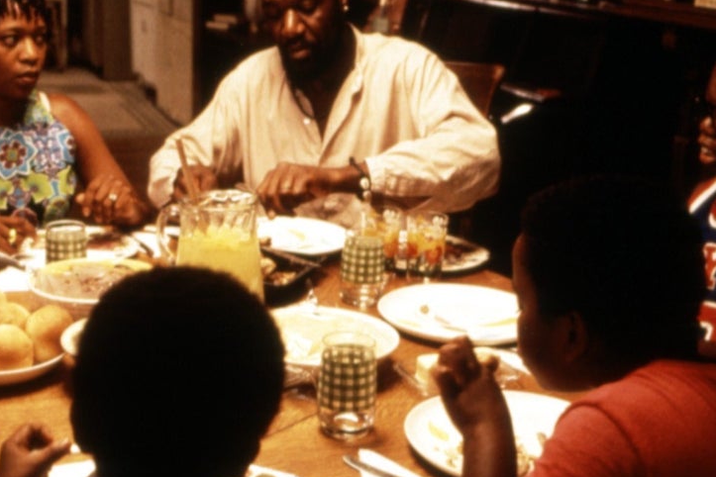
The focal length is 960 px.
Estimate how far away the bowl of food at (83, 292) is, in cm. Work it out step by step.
Edge pixels: (30, 287), (151, 266)
Actual span ≈ 24.2 cm
Span in the image = √((151 − 30)² + (287 − 266)²) = 123 px
Distance = focal length × actual span / span in the image = 960 × 24.2 / 123 = 188.9 cm
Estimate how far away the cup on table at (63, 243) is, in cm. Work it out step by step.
Edge pixels: (65, 219), (65, 260)
Actual span ≈ 9.1 cm
Span in the image = 260 − 219 = 41 px
Distance = focal length × actual span / span in the image = 960 × 9.1 / 41 = 213.1 cm
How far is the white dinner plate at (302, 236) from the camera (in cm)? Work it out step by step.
Edge pixels: (258, 229), (345, 241)
Actual span ≈ 21.6 cm
Span in the image = √((345 − 258)² + (241 − 229)²) = 88 px
Distance = focal length × actual span / span in the image = 960 × 21.6 / 88 = 235.6 cm
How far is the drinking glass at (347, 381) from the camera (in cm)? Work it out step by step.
Edge pixels: (349, 334), (345, 441)
Actual span ≈ 16.0 cm
Span in the image = √((349 − 345)² + (441 − 334)²) = 107 px
Distance = focal length × actual span / span in the image = 960 × 16.0 / 107 = 143.6 cm
